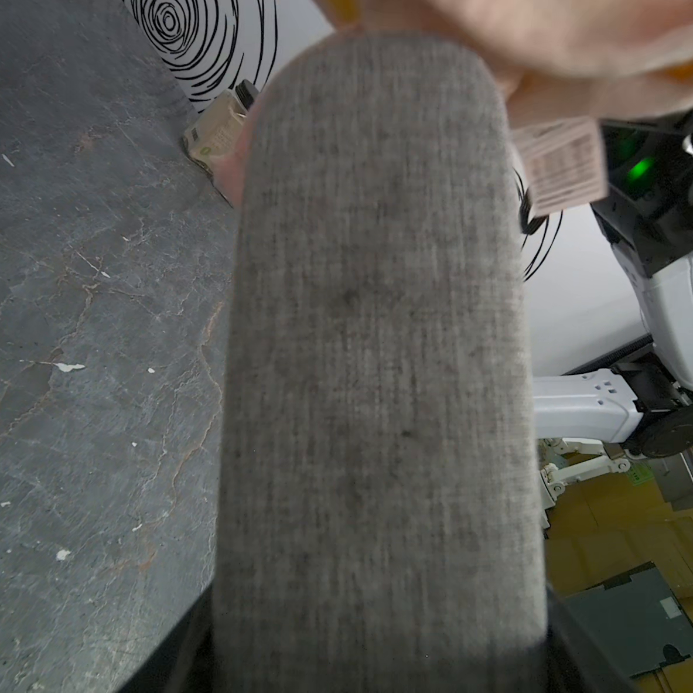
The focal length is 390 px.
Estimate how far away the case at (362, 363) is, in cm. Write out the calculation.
Real size ≈ 5.2 cm
Edge pixels: (226, 363), (528, 363)
Size in the image = 528 - 226 = 302 px
Distance from the camera = focal length × real size / size in the image = 390 × 5.2 / 302 = 6.7 cm
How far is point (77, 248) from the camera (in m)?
0.29
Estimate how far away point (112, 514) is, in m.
0.23
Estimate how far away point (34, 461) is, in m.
0.21
